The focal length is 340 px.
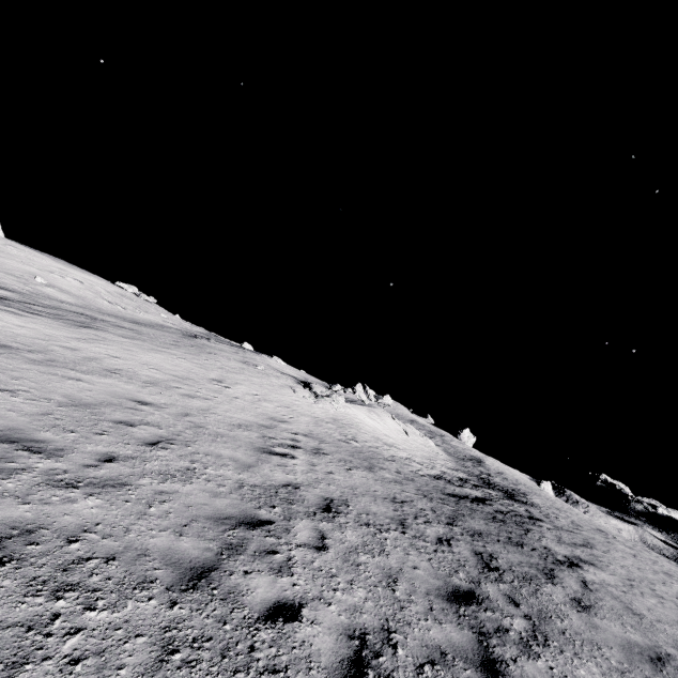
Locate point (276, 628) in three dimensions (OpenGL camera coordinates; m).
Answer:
(-0.71, -3.31, -3.88)

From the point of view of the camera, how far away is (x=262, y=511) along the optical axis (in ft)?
21.2

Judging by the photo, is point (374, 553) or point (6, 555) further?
point (374, 553)

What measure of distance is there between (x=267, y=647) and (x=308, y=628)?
0.66 meters

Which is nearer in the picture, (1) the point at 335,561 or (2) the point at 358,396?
(1) the point at 335,561

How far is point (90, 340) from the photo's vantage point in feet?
43.4

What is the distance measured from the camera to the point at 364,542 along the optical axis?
6.85 meters

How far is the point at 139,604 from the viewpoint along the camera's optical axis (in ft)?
11.4

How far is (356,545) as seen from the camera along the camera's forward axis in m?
6.60

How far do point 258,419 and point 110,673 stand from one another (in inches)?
405

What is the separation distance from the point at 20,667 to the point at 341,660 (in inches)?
115

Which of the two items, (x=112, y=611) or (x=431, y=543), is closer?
(x=112, y=611)

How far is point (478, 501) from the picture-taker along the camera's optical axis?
49.4 ft

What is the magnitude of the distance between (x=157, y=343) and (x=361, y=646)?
53.8 ft

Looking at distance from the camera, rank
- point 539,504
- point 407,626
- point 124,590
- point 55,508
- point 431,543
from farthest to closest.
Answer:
point 539,504 > point 431,543 > point 407,626 > point 55,508 > point 124,590

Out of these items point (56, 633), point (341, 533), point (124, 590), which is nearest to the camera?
point (56, 633)

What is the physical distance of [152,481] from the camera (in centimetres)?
599

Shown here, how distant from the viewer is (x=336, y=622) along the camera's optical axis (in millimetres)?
4341

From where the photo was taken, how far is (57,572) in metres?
3.48

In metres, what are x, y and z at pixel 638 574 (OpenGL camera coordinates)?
(10.61, -8.41, -12.07)

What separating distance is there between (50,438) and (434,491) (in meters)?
12.6

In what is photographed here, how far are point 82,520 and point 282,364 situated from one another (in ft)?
83.4

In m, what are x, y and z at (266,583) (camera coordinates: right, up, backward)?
(-0.97, -3.30, -4.57)
